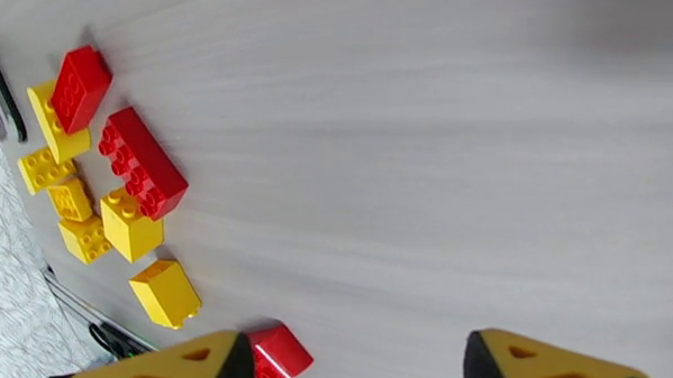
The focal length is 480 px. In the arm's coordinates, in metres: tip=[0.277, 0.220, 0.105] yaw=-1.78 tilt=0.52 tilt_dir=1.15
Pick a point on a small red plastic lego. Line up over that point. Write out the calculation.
Small red plastic lego: at (83, 79)
Going straight down, the gripper lands at: (500, 173)
Gap right in the image ≈ -0.241 m
Gap up in the image ≈ 0.013 m
Image right, in the arm's axes = (cos(yaw), sin(yaw)) = (cos(-1.78), sin(-1.78)) = (-0.208, -0.978)
Image up, in the arm's axes = (-sin(yaw), cos(yaw)) = (0.978, -0.208)
Move = gap right * image right + gap up * image up = -0.241 * (-0.208, -0.978) + 0.013 * (0.978, -0.208) = (0.063, 0.233) m
Target = tip + move = (0.277, 0.220) + (0.063, 0.233) = (0.340, 0.453) m
Distance to move = sqrt(0.063^2 + 0.233^2) = 0.241 m
Lined up before moving (within 0.02 m)? 0.241 >= 0.02, so no
